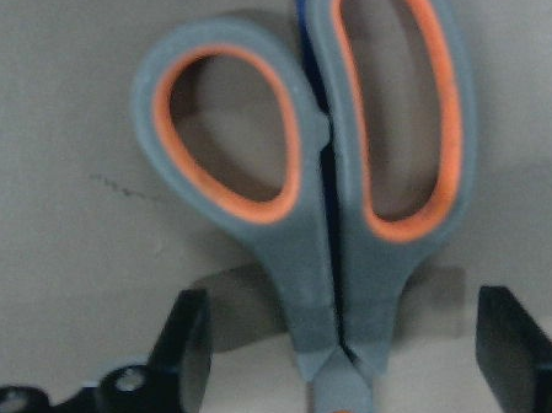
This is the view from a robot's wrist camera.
If this image loads line by line from the top down, which of the handle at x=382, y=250 or the scissors appears on screen first?
[a] the scissors
[b] the handle
Answer: b
If this picture were rotated 90 degrees clockwise, which of the handle or the scissors would be further left?
[a] the handle
[b] the scissors
Answer: b
Where would you grab the handle, its left or right side, to pull it out toward the nearest side edge of the image?
[a] right
[b] left
Answer: a
Which side of the handle would you tap to send it away from the middle of the picture, left or right?
[a] left
[b] right
Answer: a
